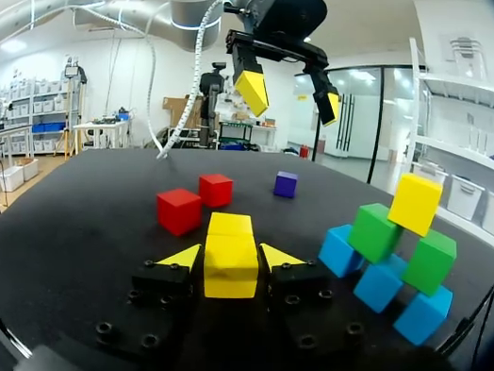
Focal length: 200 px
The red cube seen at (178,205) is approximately 4.0 cm in width.
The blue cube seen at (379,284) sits 8.9 cm from the camera.
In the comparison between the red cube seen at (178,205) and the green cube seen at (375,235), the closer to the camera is the green cube.
